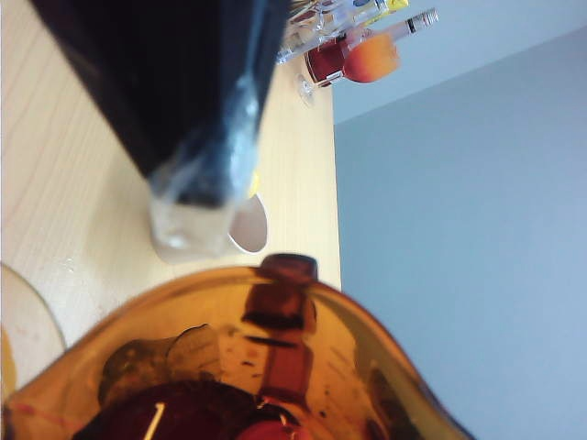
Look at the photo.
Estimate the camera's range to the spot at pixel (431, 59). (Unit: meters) 2.18 meters
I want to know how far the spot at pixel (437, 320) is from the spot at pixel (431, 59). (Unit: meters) 1.34 meters
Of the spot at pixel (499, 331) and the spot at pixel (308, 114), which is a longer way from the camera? the spot at pixel (499, 331)
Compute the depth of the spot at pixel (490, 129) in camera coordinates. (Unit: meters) 2.00 meters
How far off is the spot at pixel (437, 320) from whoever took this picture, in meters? 1.70 meters
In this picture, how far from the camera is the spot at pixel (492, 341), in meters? 1.56 meters
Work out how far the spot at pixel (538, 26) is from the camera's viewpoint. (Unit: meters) 1.97 meters
